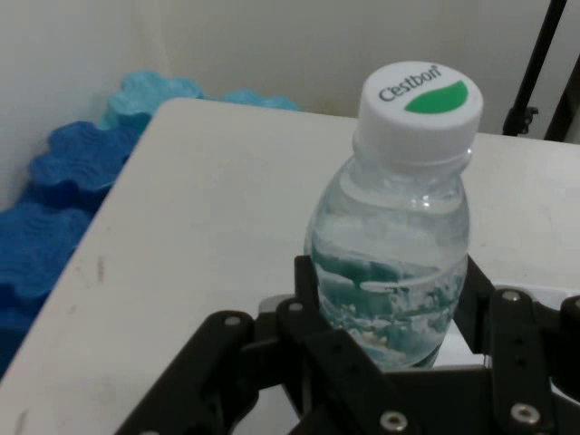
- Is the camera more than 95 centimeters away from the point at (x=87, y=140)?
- Nope.
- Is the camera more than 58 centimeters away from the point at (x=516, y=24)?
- Yep.
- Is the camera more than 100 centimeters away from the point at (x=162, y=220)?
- Nope.
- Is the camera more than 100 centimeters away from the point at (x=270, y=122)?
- Nope.
